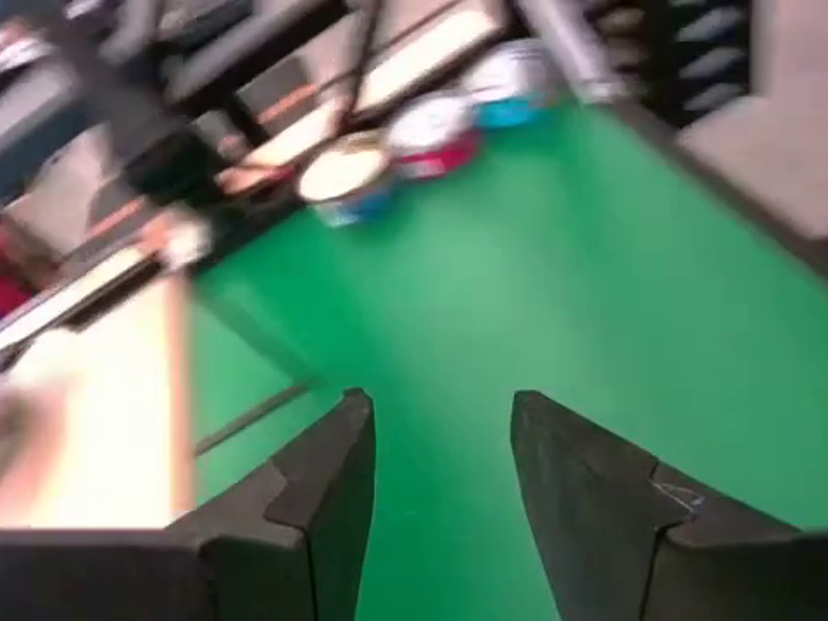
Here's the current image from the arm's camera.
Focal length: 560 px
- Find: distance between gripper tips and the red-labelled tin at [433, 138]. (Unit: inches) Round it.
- The fingertips are 17 inches from the red-labelled tin at [433, 138].
